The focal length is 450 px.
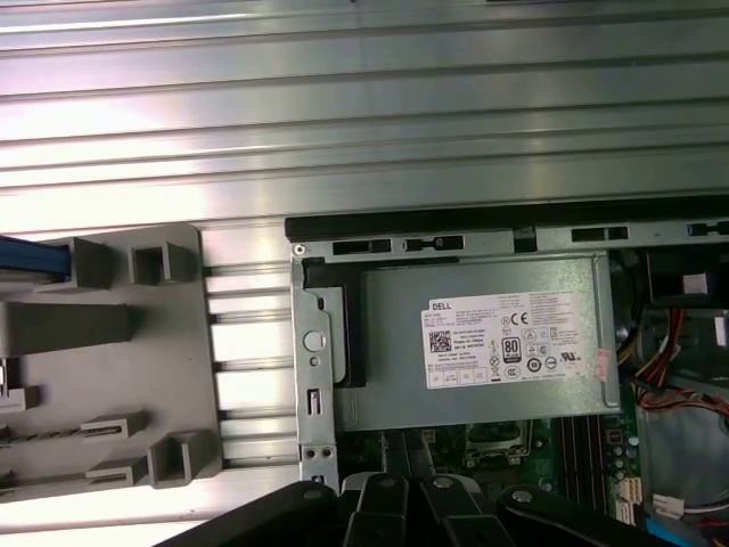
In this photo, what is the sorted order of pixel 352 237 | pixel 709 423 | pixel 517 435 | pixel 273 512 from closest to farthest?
pixel 273 512 < pixel 352 237 < pixel 517 435 < pixel 709 423

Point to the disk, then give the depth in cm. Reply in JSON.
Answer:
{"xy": [26, 259], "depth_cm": 29.2}

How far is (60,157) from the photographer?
0.38m

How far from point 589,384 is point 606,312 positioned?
3.6 centimetres

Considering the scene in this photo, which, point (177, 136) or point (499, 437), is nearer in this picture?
point (499, 437)

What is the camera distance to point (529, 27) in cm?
38.7

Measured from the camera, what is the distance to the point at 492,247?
210 millimetres

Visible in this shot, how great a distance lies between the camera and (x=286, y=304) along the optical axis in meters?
0.37

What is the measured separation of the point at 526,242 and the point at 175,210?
0.29 metres

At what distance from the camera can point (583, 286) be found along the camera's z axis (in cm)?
21.8

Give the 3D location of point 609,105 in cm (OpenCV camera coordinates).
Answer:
(21.2, -15.0, 38.5)

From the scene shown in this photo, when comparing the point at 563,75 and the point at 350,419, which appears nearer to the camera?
the point at 350,419

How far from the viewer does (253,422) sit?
0.37 m

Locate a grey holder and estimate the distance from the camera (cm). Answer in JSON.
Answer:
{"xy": [114, 331], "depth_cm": 34.4}

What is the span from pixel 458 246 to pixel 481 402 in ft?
0.25

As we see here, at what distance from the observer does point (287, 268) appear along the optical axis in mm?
376

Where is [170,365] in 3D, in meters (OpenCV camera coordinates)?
(-0.159, 0.071, 0.367)

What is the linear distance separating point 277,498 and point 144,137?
1.203 feet

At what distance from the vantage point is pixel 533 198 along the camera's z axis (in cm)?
37.9
